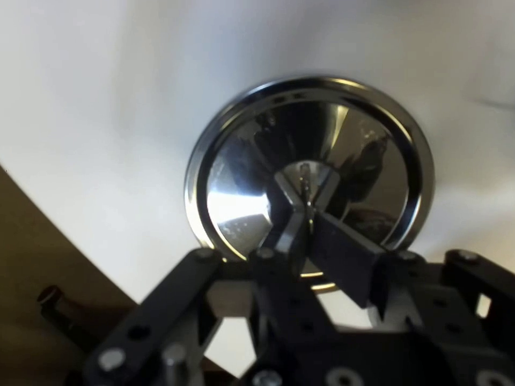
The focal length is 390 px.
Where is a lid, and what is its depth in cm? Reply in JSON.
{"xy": [311, 125], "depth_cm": 15.0}
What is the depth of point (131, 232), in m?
0.181
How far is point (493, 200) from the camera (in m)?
0.165
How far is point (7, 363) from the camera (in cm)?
142.7
